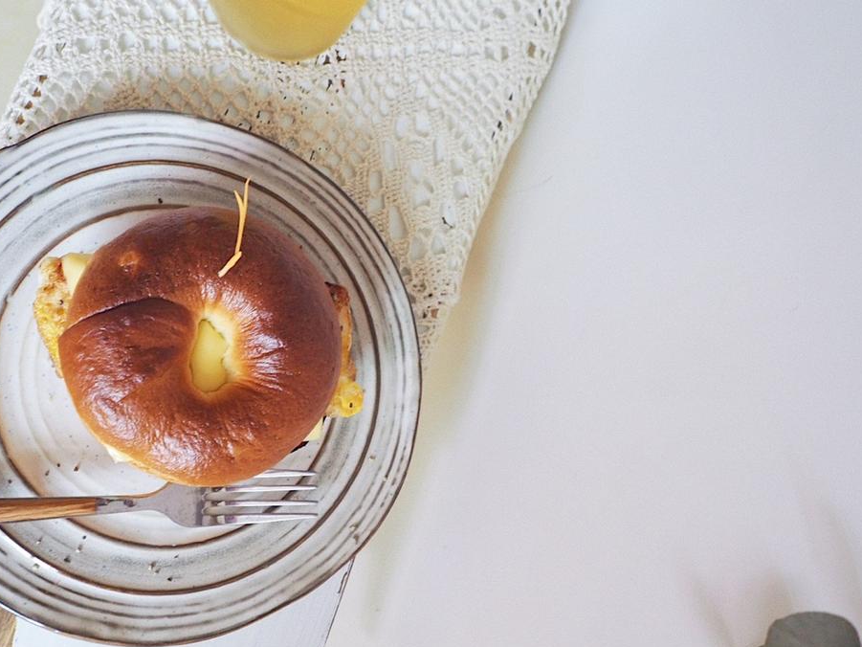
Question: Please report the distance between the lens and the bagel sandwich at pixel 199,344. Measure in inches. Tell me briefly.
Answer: From the viewpoint of this photo, the bagel sandwich at pixel 199,344 is 17.1 inches away.

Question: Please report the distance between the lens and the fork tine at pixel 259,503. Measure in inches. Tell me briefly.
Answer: From the viewpoint of this photo, the fork tine at pixel 259,503 is 18.8 inches away.

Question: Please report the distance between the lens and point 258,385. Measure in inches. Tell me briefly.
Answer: From the viewpoint of this photo, point 258,385 is 16.8 inches away.

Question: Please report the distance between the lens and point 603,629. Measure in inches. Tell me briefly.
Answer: From the viewpoint of this photo, point 603,629 is 17.3 inches away.

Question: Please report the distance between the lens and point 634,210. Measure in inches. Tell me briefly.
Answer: From the viewpoint of this photo, point 634,210 is 18.7 inches away.

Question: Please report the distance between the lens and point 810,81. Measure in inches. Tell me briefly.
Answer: From the viewpoint of this photo, point 810,81 is 16.4 inches away.

